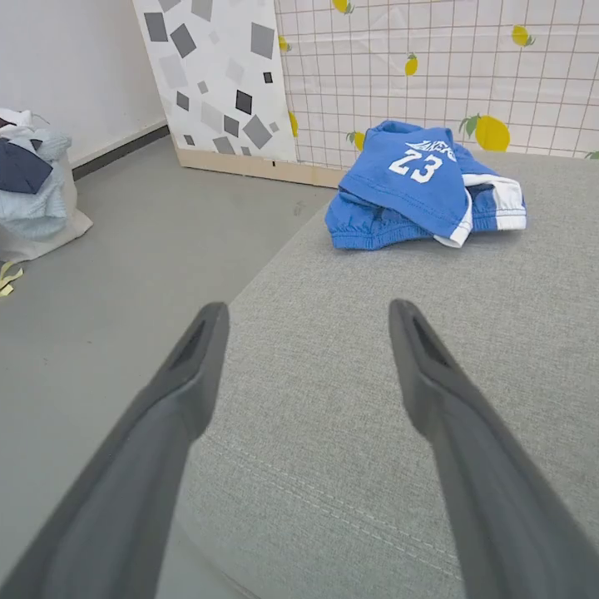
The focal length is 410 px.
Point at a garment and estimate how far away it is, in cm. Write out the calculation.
Location: (421, 192)
Opposite edges: (338, 186), (514, 181)
Span in the image = √((514 - 338)² + (186 - 181)²) = 176 px
Real span ≈ 16.1 cm
Depth = focal length · real span / span in the image = 410 · 16.1 / 176 = 37.5 cm
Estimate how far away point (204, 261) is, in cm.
110.5
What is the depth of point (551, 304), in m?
0.302
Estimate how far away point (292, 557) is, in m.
0.236
